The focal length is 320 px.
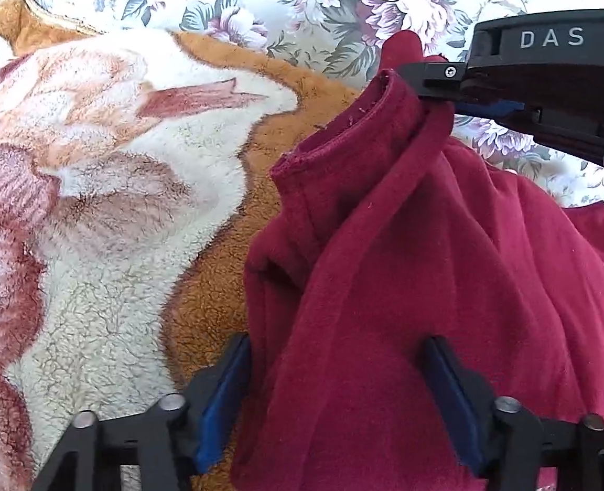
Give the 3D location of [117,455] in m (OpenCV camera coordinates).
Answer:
(-0.049, 0.051, 0.059)

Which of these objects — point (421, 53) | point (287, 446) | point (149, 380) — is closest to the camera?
point (287, 446)

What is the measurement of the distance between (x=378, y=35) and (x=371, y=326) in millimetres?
250

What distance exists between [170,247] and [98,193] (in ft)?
0.16

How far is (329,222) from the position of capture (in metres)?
0.11

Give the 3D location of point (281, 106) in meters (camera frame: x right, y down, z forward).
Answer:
(-0.017, -0.101, 0.221)

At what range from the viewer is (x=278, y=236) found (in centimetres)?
11.7

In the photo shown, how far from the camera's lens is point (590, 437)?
0.04m

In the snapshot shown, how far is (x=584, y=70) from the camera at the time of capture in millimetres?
44

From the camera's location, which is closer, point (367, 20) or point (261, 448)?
point (261, 448)

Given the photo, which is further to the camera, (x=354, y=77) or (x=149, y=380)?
(x=354, y=77)

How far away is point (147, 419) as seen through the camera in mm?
65

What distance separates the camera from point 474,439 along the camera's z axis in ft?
0.19

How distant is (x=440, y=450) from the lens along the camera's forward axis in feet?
0.28

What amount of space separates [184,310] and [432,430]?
0.10 m

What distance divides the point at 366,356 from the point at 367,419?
0.85 inches

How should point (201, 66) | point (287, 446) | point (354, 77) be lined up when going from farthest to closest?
point (354, 77), point (201, 66), point (287, 446)

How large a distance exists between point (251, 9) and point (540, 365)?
32.7cm

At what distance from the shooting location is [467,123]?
0.895 ft

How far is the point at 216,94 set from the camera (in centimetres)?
20.4

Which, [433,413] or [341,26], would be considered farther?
[341,26]

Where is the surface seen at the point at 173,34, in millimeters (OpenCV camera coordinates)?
(-113, -177, 215)

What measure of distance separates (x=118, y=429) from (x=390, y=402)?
0.08m
